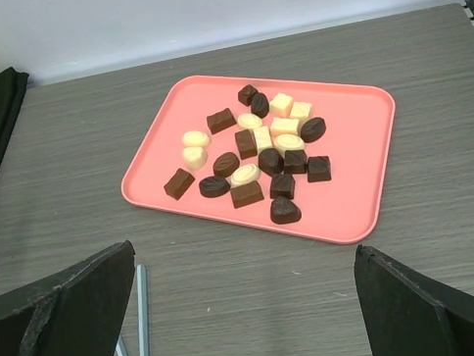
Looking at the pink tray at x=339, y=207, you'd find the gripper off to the left in this shot.
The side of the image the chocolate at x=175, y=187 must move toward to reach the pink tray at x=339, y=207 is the right.
